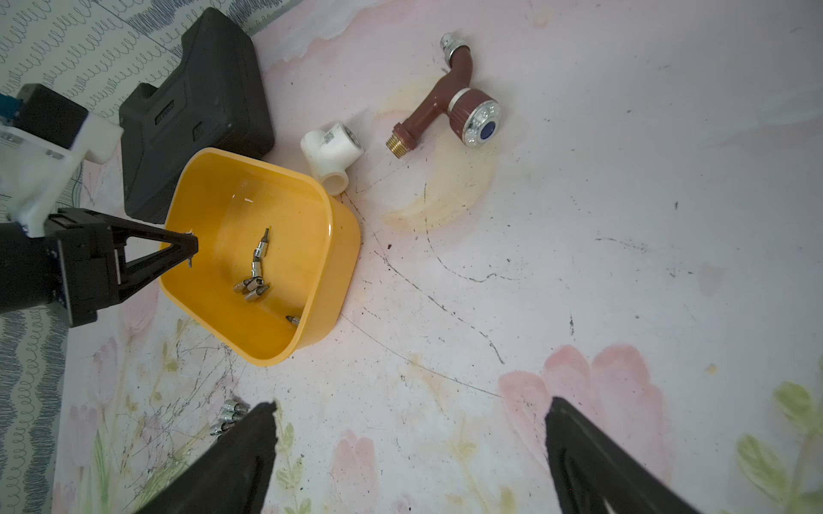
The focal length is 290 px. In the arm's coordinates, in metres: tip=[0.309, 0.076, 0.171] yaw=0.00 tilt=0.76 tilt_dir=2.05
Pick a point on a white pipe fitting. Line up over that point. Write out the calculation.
White pipe fitting: at (332, 148)
Going straight down, the gripper lands at: (487, 354)
Gap right in the picture: about -0.135 m
Gap up in the picture: about 0.179 m
Picture right, in the arm's axes = (cos(yaw), sin(yaw)) = (cos(0.00), sin(0.00)) = (1.000, 0.000)
Picture up, in the arm's axes = (-sin(yaw), cos(yaw)) = (0.000, 1.000)
Move = gap right * picture right + gap up * picture up = -0.135 * (1.000, 0.000) + 0.179 * (0.000, 1.000) = (-0.135, 0.179) m
Goal = tip + move = (0.309, 0.076) + (-0.135, 0.179) = (0.174, 0.255) m
Length of the move = sqrt((-0.135)^2 + 0.179^2) = 0.224 m
Lined up already (within 0.02 m)? 0.224 >= 0.02, so no
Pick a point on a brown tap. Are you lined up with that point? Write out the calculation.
Brown tap: at (470, 108)
Going straight down, the gripper lands at: (487, 354)
Gap right in the picture: about 0.002 m
Gap up in the picture: about 0.180 m
Picture right, in the arm's axes = (cos(yaw), sin(yaw)) = (cos(0.00), sin(0.00)) = (1.000, 0.000)
Picture up, in the arm's axes = (-sin(yaw), cos(yaw)) = (0.000, 1.000)
Move = gap right * picture right + gap up * picture up = 0.002 * (1.000, 0.000) + 0.180 * (0.000, 1.000) = (0.002, 0.180) m
Goal = tip + move = (0.309, 0.076) + (0.002, 0.180) = (0.311, 0.256) m
Length of the move = sqrt(0.002^2 + 0.180^2) = 0.180 m
Lined up (within 0.02 m)? 0.180 >= 0.02, so no
